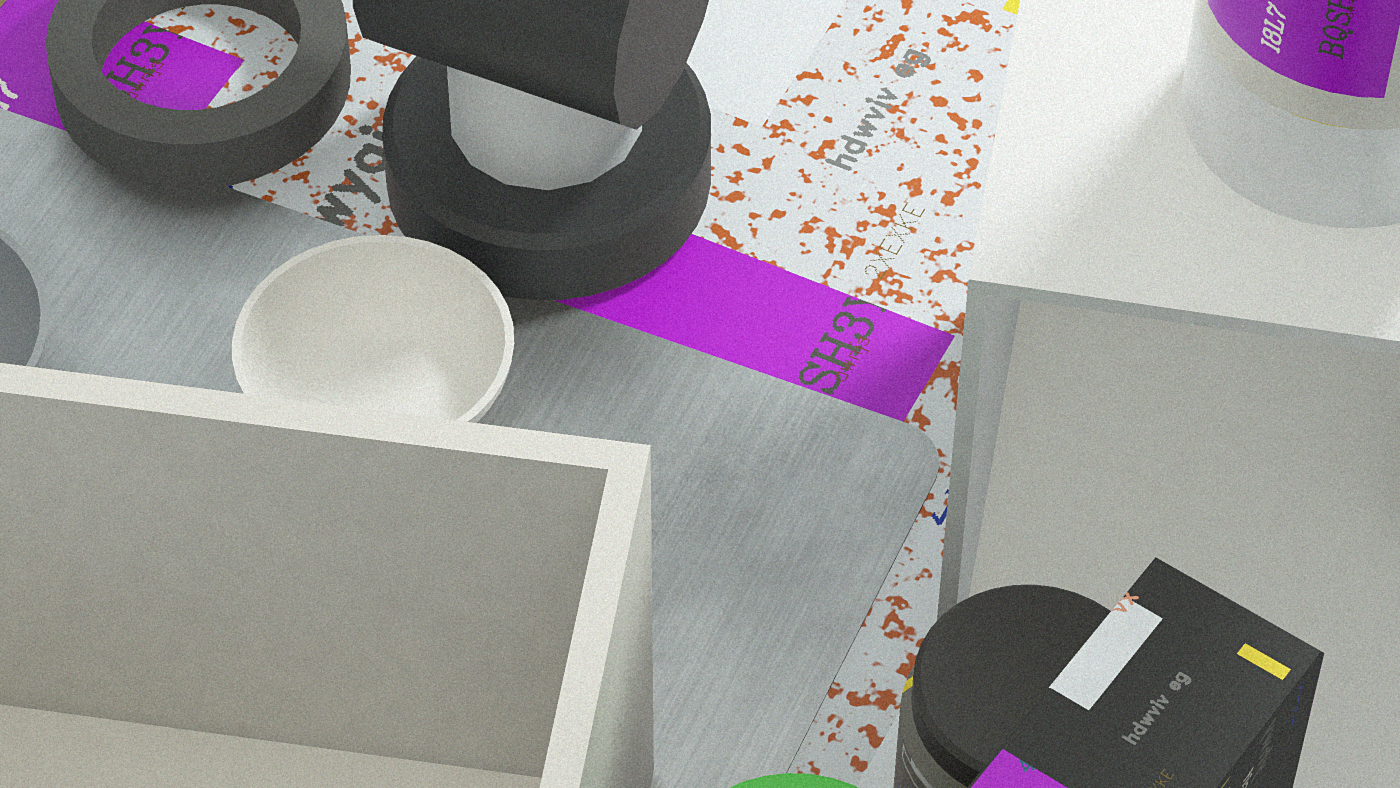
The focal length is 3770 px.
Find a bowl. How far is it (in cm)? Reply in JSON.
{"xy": [377, 330], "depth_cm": 131.1}
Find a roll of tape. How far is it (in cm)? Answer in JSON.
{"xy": [201, 134], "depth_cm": 134.2}
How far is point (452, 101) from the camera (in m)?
1.309
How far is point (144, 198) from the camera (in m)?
1.355
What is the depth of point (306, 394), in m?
1.294
